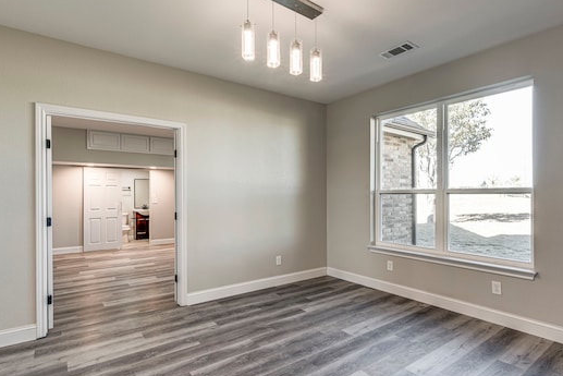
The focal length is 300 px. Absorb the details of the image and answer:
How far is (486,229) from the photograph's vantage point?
3.19 meters

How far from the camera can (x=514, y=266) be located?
9.59 ft

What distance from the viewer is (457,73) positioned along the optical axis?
335 cm

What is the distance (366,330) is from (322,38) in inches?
112

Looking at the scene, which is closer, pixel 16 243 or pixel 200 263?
pixel 16 243

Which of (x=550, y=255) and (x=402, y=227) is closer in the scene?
(x=550, y=255)

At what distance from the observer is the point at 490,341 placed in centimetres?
263

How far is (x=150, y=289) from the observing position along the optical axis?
4.25 metres

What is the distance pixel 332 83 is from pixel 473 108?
66.5 inches

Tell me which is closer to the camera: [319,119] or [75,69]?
[75,69]

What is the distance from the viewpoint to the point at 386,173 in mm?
4272

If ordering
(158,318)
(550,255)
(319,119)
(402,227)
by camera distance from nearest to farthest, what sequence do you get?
(550,255) < (158,318) < (402,227) < (319,119)

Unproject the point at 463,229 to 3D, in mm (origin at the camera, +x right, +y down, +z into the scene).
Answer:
(2044, 469, 3382)

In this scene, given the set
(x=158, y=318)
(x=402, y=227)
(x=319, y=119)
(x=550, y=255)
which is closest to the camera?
(x=550, y=255)

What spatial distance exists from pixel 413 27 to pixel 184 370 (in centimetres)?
341

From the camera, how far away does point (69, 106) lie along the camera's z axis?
2983mm

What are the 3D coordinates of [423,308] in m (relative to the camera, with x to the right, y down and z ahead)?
(1.62, 1.39, 3.43)

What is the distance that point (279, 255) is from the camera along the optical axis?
14.6ft

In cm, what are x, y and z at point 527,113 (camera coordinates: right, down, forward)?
(237, -71, 291)

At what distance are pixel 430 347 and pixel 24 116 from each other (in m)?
4.13

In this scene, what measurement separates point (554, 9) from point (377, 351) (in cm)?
313

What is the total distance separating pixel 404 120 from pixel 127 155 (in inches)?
241

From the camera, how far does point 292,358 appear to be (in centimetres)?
241
